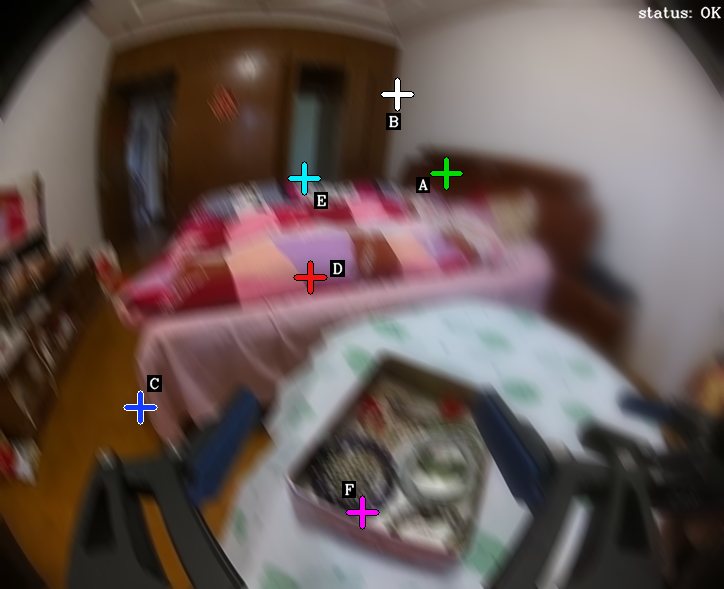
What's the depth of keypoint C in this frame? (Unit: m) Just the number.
0.84
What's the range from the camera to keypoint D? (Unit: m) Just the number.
0.80
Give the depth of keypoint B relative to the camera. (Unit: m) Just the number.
2.68
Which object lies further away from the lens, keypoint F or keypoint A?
keypoint A
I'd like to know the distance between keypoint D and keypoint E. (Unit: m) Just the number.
3.28
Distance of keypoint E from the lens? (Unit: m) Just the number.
3.49
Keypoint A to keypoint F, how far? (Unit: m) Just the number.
2.46
